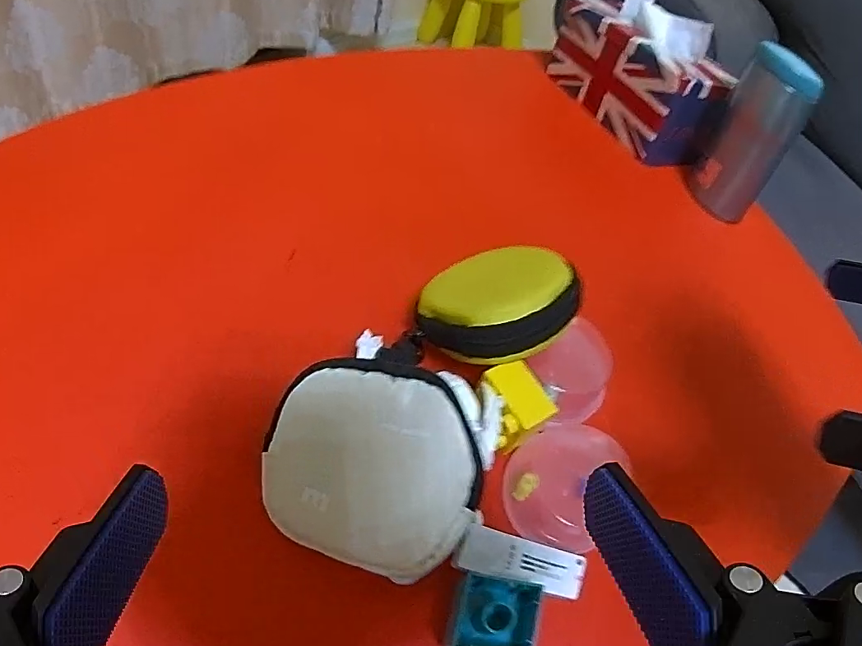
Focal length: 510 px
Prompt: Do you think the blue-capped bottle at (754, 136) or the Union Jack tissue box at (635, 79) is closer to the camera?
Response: The blue-capped bottle.

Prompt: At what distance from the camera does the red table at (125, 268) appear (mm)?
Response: 264 mm or so.

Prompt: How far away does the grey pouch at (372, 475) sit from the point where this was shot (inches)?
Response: The camera is 7.2 in from the grey pouch at (372, 475).

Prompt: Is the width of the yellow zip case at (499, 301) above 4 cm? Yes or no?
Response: Yes.

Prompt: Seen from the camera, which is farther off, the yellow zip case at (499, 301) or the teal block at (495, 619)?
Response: The yellow zip case is the more distant one.

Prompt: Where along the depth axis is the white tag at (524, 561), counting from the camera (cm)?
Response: Depth: 18.5 cm.

